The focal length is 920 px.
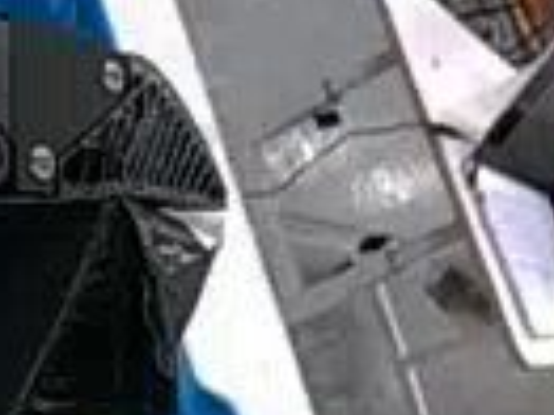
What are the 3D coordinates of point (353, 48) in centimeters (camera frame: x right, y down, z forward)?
(28.4, -56.5, 337.9)

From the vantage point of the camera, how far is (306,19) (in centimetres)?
312.8

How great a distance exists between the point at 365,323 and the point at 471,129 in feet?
3.882

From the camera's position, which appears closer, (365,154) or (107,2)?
(107,2)

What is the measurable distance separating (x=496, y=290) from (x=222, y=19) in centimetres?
170.7

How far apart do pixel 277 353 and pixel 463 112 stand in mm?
864

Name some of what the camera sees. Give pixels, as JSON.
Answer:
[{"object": "dark packet", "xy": [158, 328]}]

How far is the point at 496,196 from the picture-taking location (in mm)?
1190

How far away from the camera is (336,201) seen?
272.0 centimetres

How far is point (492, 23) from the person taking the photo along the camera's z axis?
16.535 feet

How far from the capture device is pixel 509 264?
1.124 metres

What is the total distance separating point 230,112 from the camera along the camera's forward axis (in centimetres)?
242.6

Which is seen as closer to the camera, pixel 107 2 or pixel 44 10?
pixel 44 10

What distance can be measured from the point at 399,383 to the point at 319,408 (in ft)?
1.187

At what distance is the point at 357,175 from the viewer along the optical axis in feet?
9.687

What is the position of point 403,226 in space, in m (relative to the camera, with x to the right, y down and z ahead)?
(0.429, 0.063, 3.096)

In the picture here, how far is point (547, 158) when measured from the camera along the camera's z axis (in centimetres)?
134.4
